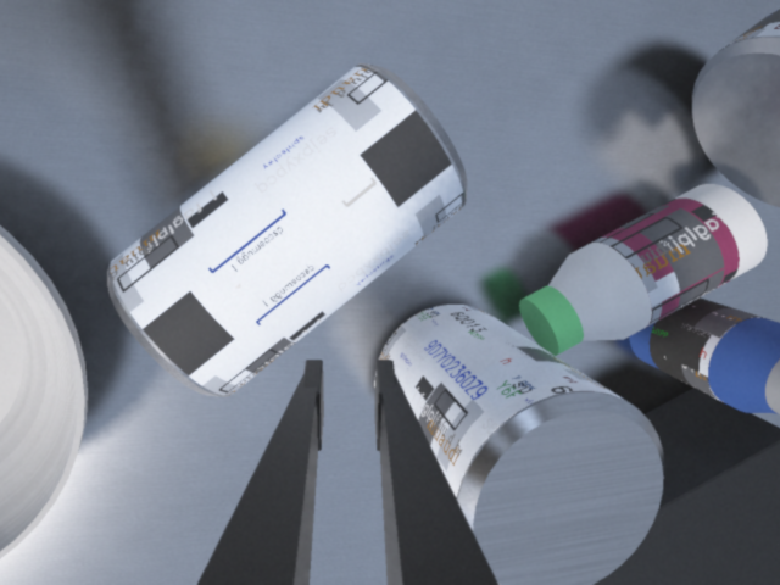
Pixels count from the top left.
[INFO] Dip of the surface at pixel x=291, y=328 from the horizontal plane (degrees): 42
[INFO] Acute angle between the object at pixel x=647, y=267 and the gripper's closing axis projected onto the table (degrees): 26
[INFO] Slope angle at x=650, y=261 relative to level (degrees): 36
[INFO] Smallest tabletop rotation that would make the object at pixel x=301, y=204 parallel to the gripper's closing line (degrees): 38
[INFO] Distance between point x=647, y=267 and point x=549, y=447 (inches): 4.5
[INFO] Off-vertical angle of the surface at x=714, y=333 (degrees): 0
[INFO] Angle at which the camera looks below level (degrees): 69
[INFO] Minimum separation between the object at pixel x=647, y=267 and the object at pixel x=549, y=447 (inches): 0.3
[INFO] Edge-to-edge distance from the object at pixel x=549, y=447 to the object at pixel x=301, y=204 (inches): 1.5
